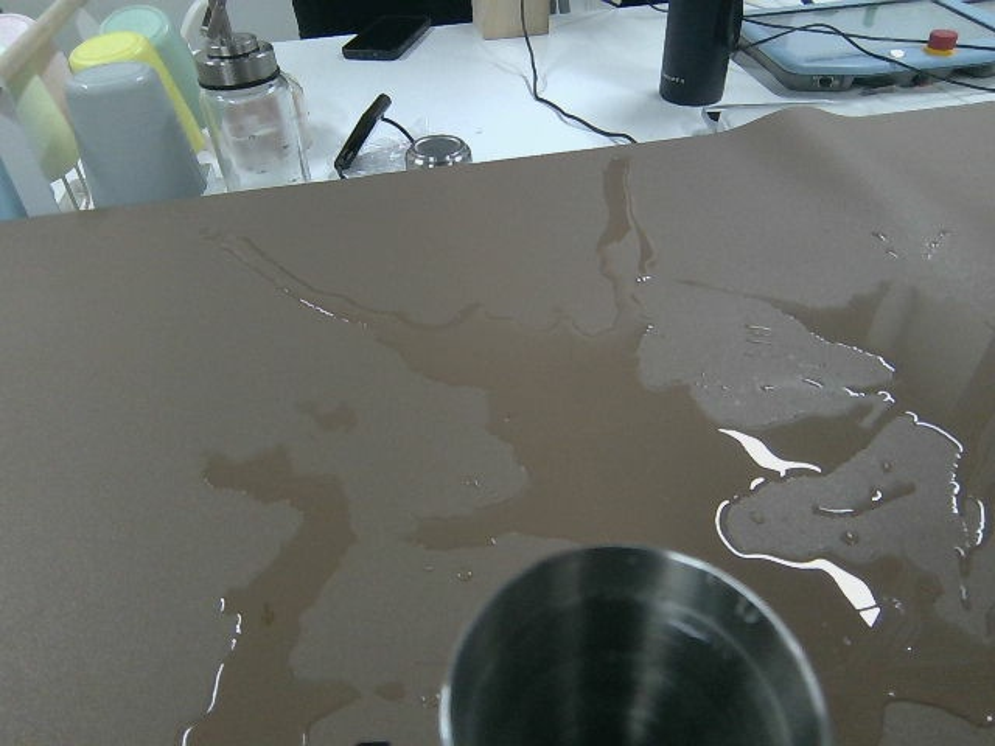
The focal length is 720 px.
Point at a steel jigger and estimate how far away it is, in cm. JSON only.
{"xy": [631, 653], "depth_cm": 11.5}
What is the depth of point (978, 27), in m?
0.87
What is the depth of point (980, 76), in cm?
82.1
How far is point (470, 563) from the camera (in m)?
0.24
